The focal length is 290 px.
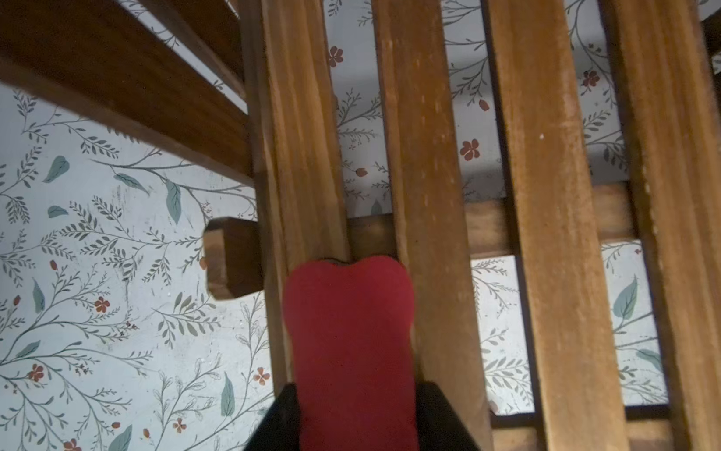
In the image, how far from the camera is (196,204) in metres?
0.268

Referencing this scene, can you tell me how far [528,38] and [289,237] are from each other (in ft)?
0.337

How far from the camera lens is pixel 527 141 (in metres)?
0.098

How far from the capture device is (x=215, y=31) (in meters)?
0.094

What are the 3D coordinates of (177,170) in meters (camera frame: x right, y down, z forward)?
(-0.171, -0.048, 0.272)

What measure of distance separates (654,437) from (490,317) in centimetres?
14.3

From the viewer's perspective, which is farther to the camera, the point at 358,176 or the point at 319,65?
the point at 358,176

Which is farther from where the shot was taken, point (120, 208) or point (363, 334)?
point (120, 208)

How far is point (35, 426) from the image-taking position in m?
0.269

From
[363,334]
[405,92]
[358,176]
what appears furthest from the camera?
[358,176]

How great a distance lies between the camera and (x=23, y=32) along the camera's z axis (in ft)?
0.137

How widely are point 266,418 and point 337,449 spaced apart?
2.1 cm

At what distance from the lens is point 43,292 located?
10.94 inches

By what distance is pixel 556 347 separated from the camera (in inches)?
3.70

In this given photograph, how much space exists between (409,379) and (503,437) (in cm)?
4.8

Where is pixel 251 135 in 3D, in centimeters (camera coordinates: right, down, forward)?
(-4.0, -3.1, 10.9)

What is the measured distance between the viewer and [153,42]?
6.6 centimetres

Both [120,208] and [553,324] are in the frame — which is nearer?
[553,324]

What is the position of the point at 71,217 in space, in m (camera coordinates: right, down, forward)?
(-0.280, -0.007, 0.280)

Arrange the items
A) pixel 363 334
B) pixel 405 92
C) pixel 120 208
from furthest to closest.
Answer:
1. pixel 120 208
2. pixel 405 92
3. pixel 363 334

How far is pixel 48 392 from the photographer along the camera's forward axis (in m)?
0.270

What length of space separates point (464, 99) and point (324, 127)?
0.608 feet

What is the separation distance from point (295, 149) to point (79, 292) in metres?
0.308
